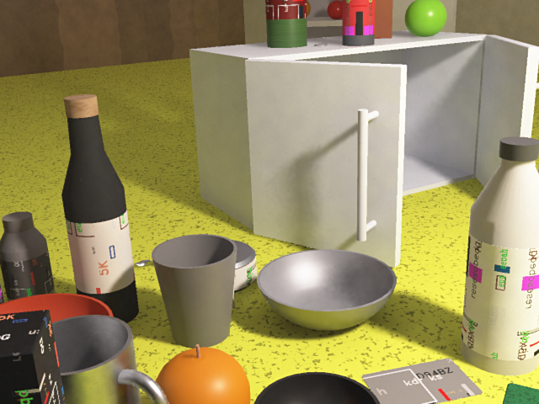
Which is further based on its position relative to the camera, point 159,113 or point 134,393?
point 159,113

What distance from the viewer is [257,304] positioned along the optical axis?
665 millimetres

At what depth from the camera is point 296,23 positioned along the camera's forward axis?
0.890 metres

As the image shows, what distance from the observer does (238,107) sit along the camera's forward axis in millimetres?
831

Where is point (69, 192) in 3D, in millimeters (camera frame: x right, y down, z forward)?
(-190, -9, 588)

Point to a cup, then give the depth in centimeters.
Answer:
[198,287], 55.6 centimeters

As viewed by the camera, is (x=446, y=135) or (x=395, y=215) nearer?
(x=395, y=215)

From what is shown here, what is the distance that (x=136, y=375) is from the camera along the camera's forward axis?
16.23 inches

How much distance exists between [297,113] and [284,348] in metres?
0.298

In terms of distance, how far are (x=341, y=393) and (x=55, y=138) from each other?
1189mm

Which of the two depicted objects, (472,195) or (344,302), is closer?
(344,302)

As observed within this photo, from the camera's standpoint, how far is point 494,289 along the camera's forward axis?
50.8cm

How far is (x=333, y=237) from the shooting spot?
771mm

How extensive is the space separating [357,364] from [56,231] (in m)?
0.525

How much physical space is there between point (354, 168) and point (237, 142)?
19.9 centimetres

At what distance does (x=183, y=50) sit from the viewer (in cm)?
312.1

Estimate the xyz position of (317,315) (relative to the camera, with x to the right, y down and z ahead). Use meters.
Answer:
(0.043, 0.104, 0.565)

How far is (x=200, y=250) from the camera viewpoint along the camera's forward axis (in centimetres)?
62.2
